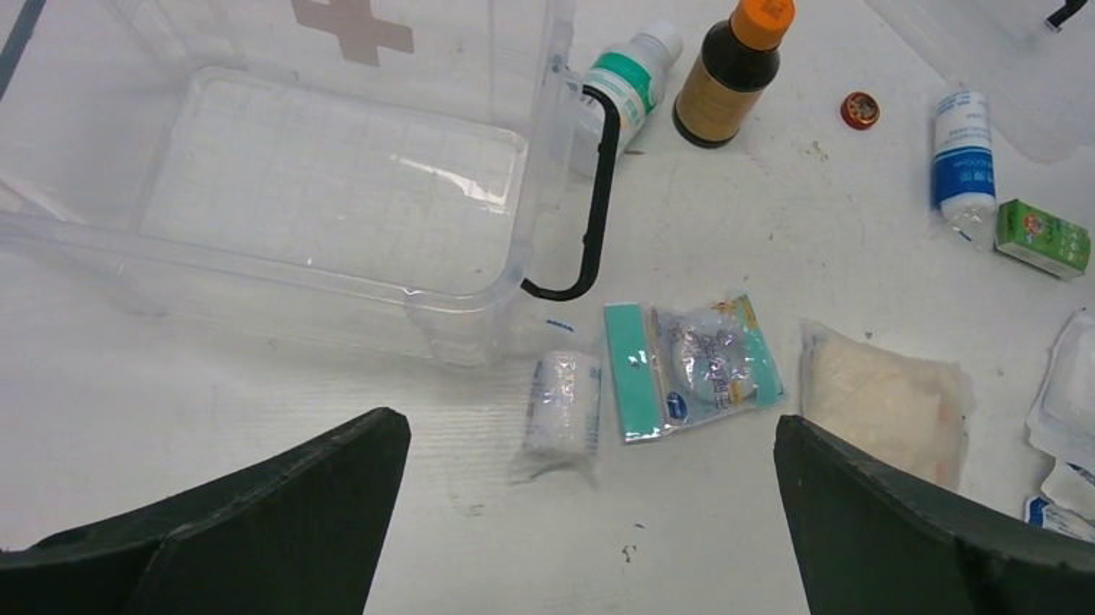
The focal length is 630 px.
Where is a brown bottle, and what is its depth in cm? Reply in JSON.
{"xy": [733, 71], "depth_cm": 33.6}
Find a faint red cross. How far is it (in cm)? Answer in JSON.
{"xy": [389, 32], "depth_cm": 31.4}
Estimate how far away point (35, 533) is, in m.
0.286
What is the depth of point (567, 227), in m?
0.369
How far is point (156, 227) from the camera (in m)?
0.327
